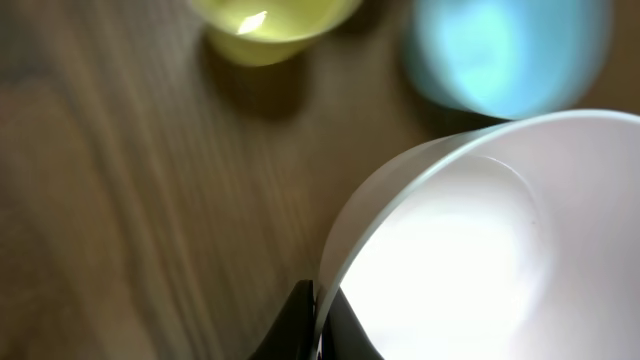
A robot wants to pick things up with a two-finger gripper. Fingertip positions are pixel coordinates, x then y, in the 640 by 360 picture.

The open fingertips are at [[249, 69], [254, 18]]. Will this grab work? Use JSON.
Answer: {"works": true}

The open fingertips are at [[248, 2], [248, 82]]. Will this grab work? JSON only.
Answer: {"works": true}

